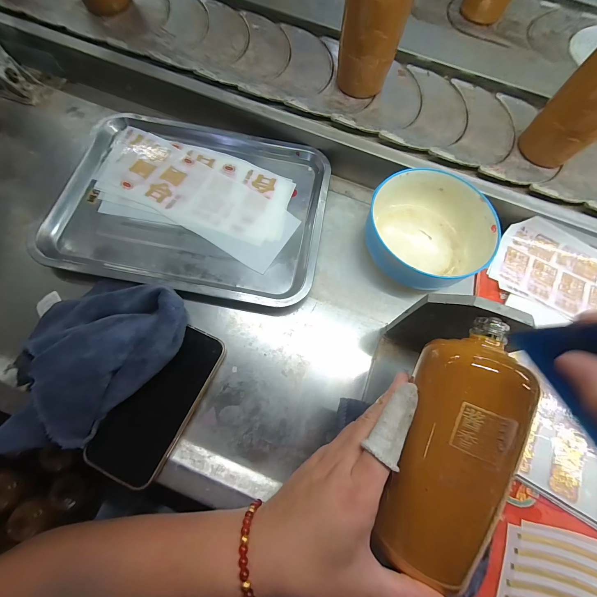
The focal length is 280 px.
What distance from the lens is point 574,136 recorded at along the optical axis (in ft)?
1.25

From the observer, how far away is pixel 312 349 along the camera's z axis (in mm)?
342

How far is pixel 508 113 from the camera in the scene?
17.96 inches

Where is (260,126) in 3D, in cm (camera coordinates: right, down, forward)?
(-5.7, -26.0, 42.9)

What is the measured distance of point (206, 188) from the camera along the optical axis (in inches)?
16.14

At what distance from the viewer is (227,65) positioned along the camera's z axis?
470 millimetres

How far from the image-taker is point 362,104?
0.46 metres

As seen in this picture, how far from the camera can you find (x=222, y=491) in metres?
0.28

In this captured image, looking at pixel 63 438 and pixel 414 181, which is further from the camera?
pixel 414 181

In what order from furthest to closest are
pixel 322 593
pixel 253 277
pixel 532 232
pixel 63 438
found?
pixel 532 232
pixel 253 277
pixel 63 438
pixel 322 593

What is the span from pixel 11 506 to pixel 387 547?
0.89m

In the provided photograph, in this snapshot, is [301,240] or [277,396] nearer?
[277,396]

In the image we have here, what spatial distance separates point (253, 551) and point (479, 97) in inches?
25.86

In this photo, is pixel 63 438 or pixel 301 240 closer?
pixel 63 438

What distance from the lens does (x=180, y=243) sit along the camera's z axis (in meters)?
0.38

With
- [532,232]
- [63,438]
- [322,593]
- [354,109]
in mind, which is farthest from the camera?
[354,109]

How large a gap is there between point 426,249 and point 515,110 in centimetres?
29.7

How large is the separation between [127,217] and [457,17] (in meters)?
0.69

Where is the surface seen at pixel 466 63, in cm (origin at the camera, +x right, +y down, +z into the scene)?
(28.5, -39.9, 48.2)

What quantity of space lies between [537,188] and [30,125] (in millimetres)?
763

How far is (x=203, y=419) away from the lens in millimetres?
306

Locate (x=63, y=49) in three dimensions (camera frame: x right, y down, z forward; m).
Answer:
(-0.394, -0.416, 0.476)

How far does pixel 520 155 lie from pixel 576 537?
485 millimetres
